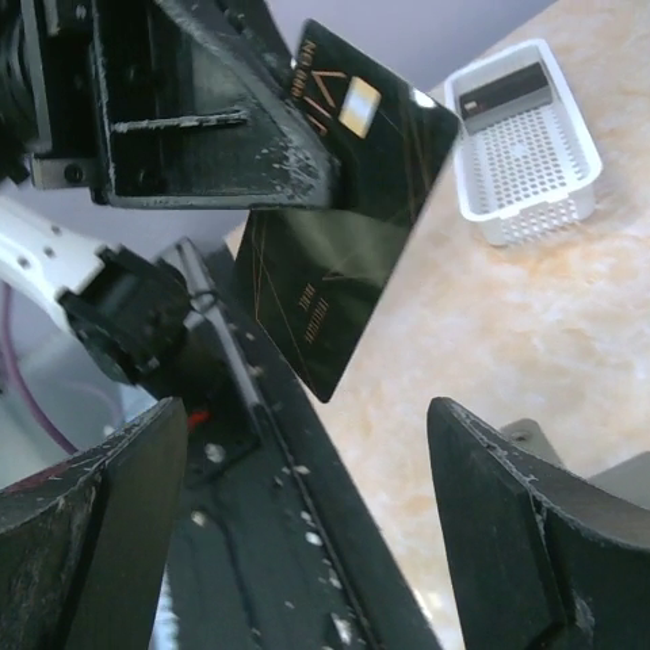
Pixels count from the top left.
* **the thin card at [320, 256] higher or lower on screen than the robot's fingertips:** higher
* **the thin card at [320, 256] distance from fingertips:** 4 centimeters
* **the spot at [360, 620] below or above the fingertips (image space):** below
